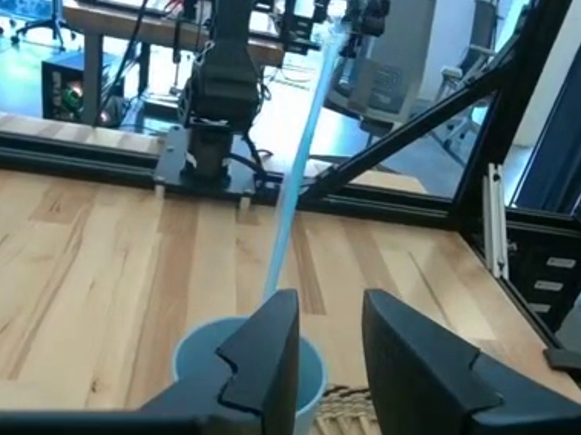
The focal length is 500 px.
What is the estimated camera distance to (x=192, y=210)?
0.63 meters

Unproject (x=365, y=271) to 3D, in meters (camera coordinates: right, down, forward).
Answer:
(0.088, 0.064, 0.579)

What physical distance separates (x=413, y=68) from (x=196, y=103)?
6.809 ft

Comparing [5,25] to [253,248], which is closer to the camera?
[253,248]

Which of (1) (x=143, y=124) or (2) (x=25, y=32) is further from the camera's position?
(2) (x=25, y=32)

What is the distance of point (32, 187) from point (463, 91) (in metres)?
0.54

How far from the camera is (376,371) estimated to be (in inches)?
3.64

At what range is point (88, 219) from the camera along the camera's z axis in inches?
21.80

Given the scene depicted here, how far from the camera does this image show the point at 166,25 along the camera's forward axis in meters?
1.78

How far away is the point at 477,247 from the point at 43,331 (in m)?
0.55

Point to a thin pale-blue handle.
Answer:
(293, 178)

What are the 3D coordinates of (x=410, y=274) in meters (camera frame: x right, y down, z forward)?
(0.143, 0.069, 0.593)

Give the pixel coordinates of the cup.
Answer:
[196,360]

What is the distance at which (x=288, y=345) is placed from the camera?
8.0cm

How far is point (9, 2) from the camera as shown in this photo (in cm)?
405.8

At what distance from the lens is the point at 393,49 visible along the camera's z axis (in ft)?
8.04

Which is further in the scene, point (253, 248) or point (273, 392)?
point (253, 248)

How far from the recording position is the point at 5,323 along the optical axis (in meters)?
0.39

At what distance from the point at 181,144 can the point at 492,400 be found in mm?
701
